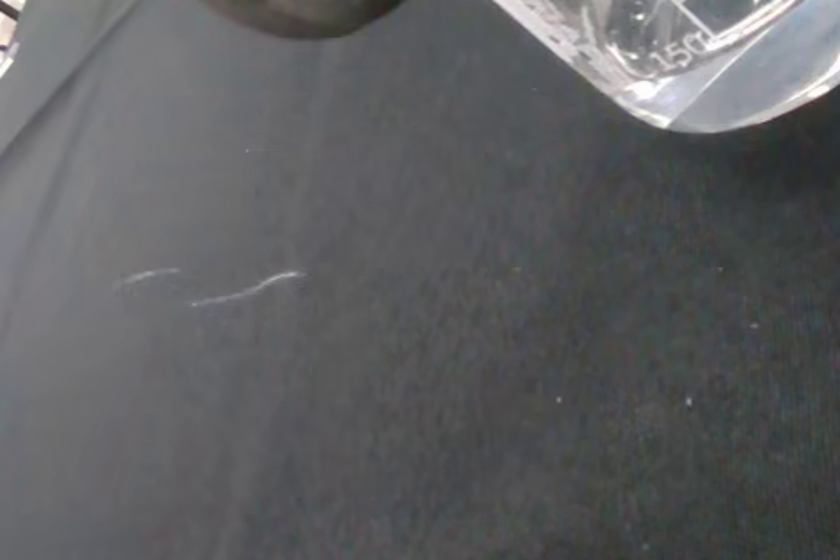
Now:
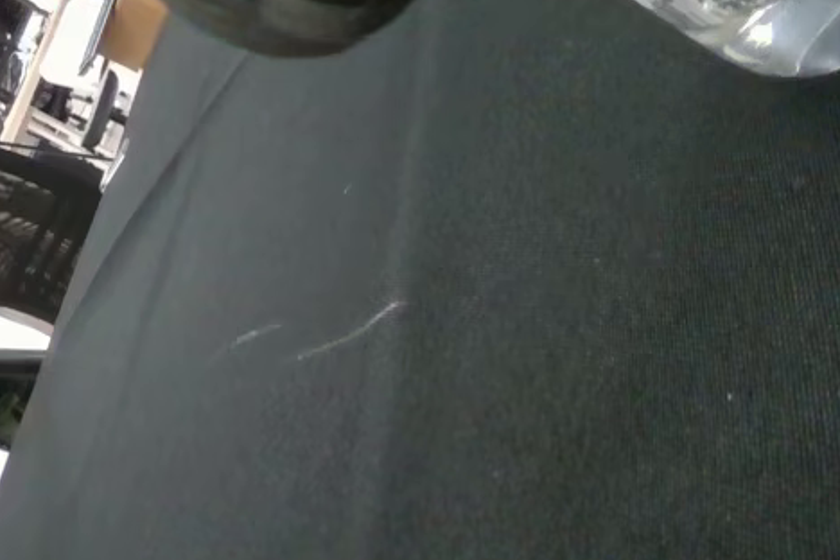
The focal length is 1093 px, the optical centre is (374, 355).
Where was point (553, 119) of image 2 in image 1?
[443, 128]
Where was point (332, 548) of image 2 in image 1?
[216, 486]
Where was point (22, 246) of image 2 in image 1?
out of view
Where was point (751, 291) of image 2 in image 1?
[584, 315]
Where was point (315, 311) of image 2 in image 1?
[211, 263]
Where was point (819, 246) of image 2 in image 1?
[638, 288]
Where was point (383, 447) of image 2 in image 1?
[268, 402]
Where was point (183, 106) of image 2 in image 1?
[83, 23]
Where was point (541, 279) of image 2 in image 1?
[419, 272]
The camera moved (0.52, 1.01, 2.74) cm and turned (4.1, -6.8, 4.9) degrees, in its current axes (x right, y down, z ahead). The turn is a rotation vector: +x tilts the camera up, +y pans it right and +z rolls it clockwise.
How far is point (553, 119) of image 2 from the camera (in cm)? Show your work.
In image 1: (443, 128)
Lens distortion: small
Corrected for the turn = (443, 128) rotated by (-4.1, 6.8, -4.9) degrees = (557, 195)
Parallax in y = 195 - 119 = 76 px
Pixels from centre = 195 - 355 = -160 px
Depth = (focal length * move down - pixels from centre * move ahead) / parallax = (1093 * 1.01 - (-160) * 2.74) / 76 = (1103.93 - (-438.4)) / 76 = 1542.33 / 76 = 20.3 cm
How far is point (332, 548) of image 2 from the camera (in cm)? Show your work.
In image 1: (216, 486)
Lens distortion: small
Corrected for the turn = (216, 486) rotated by (-4.1, 6.8, -4.9) degrees = (361, 572)
Parallax in x = 361 - 332 = 29 px
Pixels from centre = 361 - 374 = -13 px
Depth = (focal length * move right - pixels from centre * move ahead) / parallax = (1093 * 0.52 - (-13) * 2.74) / 29 = (568.36 - (-35.62)) / 29 = 603.98 / 29 = 20.8 cm
